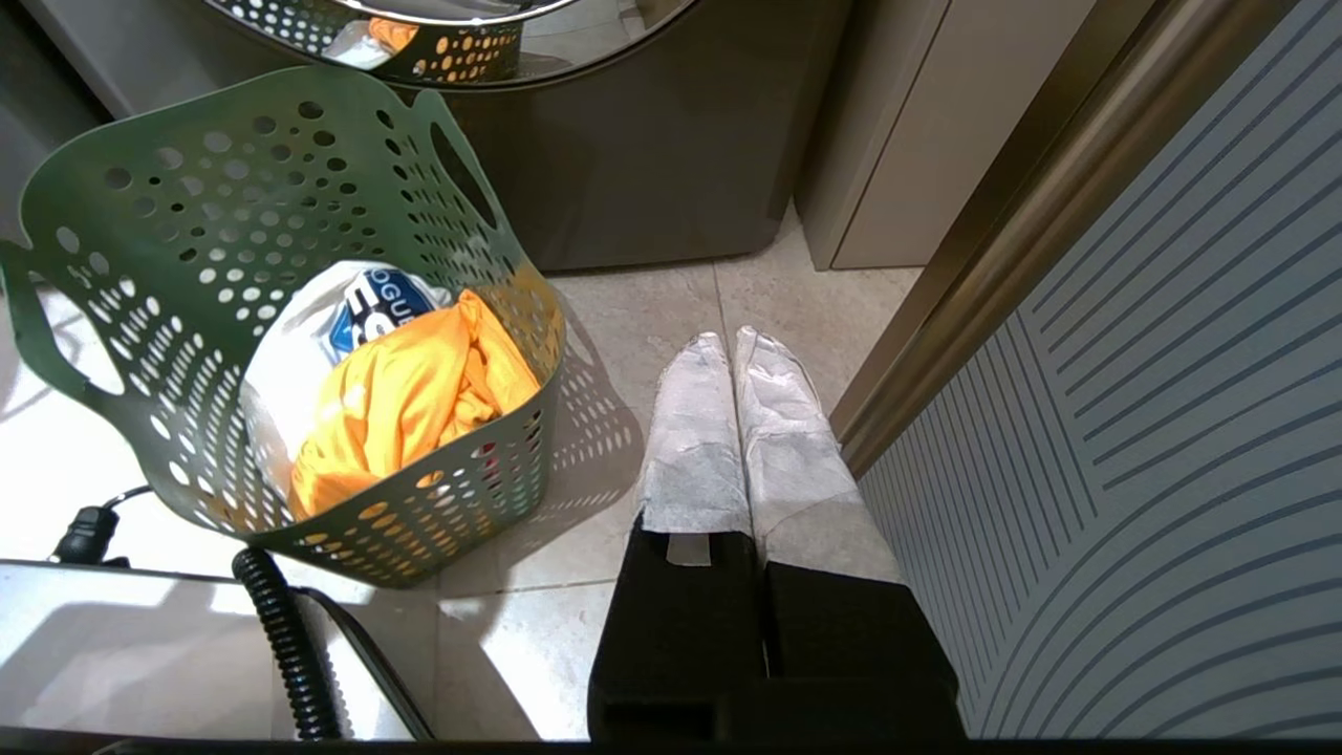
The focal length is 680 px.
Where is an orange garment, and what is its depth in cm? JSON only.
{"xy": [435, 379], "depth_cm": 61.7}
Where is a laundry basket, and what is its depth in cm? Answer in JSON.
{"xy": [197, 206], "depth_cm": 59.8}
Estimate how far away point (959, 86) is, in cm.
65.8
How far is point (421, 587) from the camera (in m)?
0.67
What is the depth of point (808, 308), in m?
0.90
